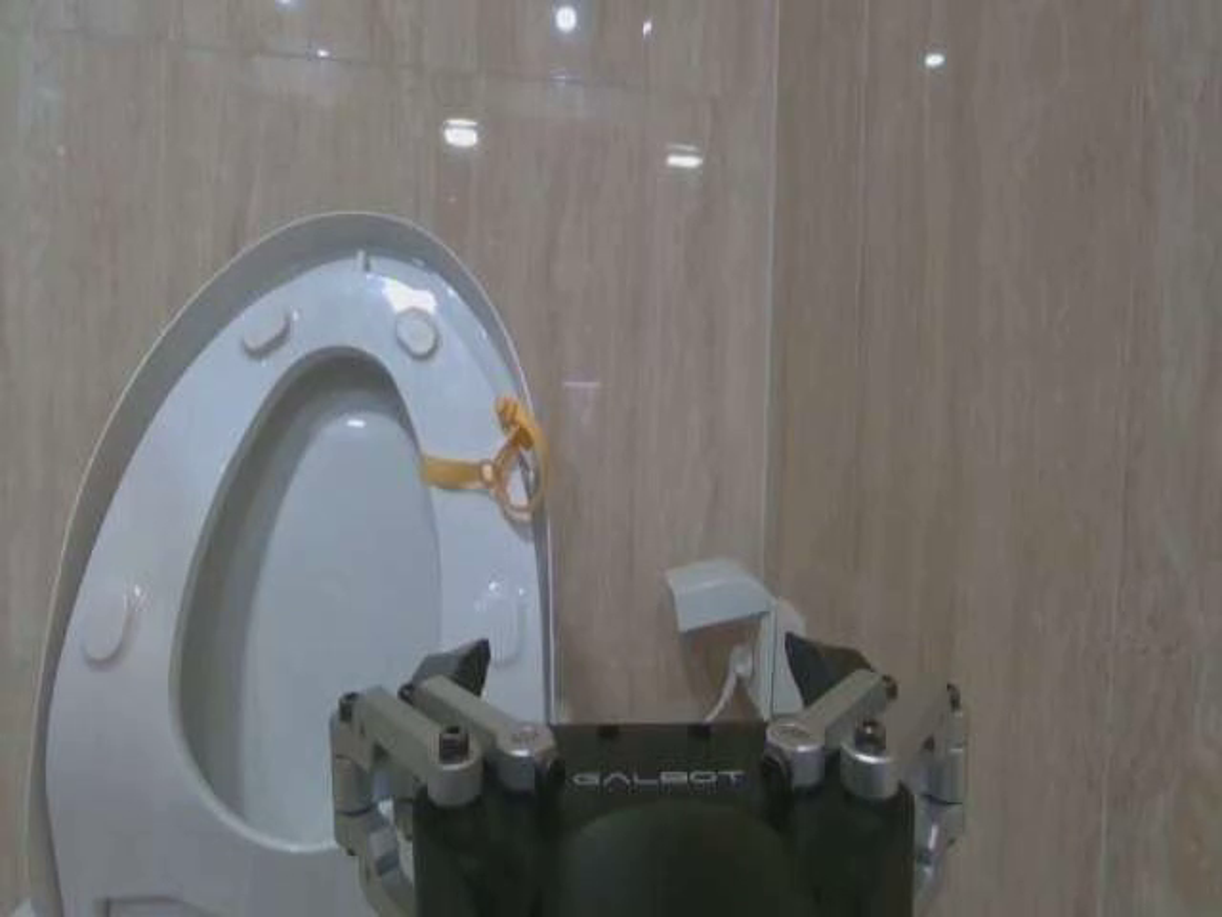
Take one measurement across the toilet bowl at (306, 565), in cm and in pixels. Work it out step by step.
True size ≈ 35.8 cm
Endpoints: (62, 563), (549, 567)
Size in pixels = √((549 - 62)² + (567 - 563)²) = 487 px
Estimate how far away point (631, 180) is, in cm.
82.6
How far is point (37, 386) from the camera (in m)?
0.776
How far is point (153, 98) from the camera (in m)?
0.788
